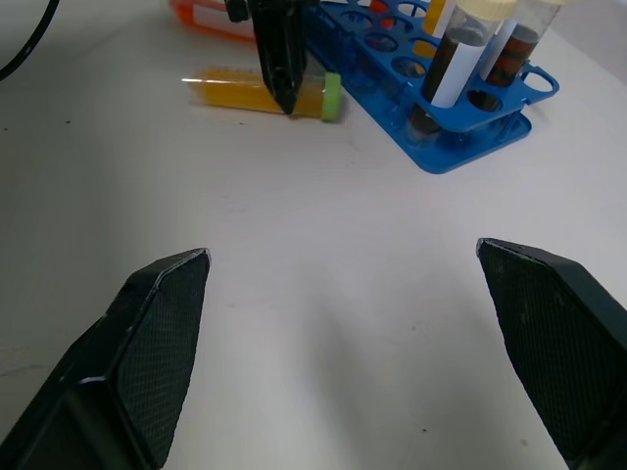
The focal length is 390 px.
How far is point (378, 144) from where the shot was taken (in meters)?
0.306

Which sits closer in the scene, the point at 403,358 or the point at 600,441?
the point at 600,441

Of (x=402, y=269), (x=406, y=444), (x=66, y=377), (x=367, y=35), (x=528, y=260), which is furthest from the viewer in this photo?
(x=367, y=35)

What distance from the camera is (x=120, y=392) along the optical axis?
0.057m

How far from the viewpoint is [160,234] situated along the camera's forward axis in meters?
0.225

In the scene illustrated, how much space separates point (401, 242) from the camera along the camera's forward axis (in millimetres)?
249

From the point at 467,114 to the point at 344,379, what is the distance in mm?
201

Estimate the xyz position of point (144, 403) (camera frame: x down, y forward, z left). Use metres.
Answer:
(0.028, 0.063, 0.027)

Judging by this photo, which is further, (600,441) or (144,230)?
(144,230)

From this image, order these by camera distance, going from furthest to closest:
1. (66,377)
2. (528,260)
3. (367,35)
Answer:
(367,35), (528,260), (66,377)

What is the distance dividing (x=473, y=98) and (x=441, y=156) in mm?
49

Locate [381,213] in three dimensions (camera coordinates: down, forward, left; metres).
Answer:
(-0.014, 0.263, -0.050)

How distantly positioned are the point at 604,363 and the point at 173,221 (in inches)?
8.43

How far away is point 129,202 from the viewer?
23.5 cm

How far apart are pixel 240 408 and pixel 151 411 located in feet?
0.400

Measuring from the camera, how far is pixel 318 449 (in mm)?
172

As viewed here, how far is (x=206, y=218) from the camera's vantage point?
0.773 ft

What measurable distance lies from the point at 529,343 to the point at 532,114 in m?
0.356

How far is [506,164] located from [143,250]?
0.917 feet

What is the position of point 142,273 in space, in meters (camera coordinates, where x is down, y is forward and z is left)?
(0.007, 0.074, 0.031)

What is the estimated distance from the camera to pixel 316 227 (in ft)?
0.805

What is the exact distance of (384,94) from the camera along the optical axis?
1.047 ft

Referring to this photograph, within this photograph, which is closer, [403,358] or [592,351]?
[592,351]
